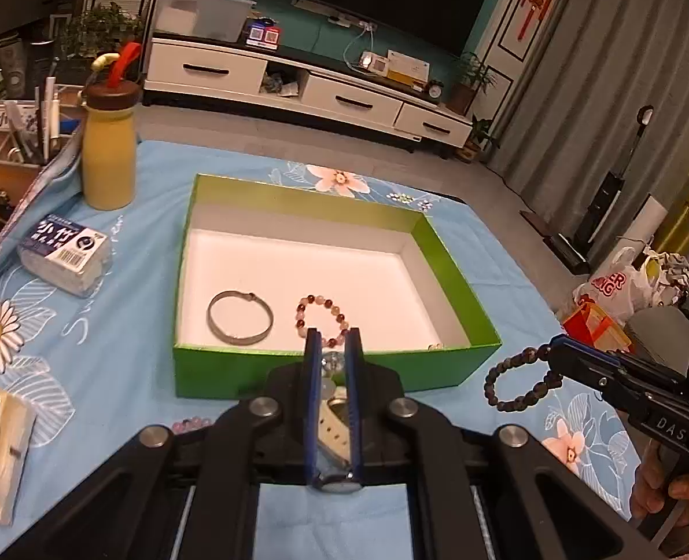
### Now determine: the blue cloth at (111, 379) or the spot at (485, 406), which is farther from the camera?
spot at (485, 406)

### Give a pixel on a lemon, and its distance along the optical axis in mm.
Can't see any lemon

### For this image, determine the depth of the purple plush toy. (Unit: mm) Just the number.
Not visible

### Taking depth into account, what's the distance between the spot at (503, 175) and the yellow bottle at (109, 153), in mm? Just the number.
2875

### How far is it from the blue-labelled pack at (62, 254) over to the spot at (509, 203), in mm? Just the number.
2540

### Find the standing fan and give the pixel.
Not found

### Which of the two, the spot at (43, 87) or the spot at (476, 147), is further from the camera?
spot at (476, 147)

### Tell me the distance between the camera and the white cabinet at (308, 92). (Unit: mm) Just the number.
1700

